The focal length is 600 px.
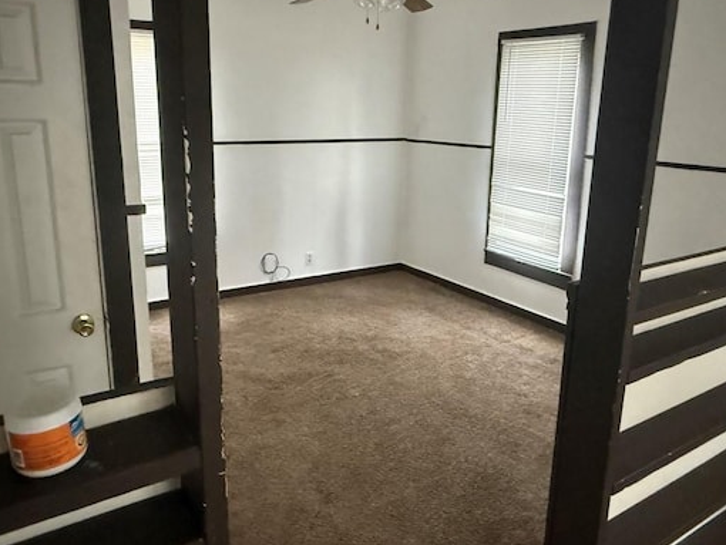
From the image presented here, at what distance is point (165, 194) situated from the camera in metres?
1.03

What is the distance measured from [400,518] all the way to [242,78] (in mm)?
3377

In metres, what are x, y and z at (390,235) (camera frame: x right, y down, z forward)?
(0.26, -0.35, 5.56)

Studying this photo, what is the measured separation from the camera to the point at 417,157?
17.2ft

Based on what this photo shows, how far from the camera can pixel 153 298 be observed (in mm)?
4331

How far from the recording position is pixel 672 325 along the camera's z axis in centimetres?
167

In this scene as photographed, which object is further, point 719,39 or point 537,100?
point 537,100

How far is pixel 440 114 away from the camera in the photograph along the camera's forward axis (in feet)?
16.1

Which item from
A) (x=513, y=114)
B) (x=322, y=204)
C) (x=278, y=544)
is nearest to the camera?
(x=278, y=544)

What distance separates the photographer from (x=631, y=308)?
1320mm

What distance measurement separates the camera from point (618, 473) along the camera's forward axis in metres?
1.48

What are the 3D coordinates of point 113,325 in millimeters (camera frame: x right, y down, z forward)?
(-755, 158, 1878)

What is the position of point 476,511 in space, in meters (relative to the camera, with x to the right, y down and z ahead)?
(0.45, 0.95, 2.41)

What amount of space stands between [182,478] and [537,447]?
2073 mm

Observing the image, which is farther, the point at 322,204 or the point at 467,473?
the point at 322,204

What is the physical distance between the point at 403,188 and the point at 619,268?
13.9 feet

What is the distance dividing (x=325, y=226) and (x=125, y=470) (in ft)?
13.9

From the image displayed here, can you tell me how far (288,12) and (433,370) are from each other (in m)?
2.91

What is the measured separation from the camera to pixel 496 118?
172 inches

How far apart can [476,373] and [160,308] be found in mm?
2233

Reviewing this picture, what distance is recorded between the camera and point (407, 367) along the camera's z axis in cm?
367

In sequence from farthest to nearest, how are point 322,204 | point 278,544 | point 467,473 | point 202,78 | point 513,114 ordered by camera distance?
point 322,204, point 513,114, point 467,473, point 278,544, point 202,78

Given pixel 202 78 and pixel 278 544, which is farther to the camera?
pixel 278 544
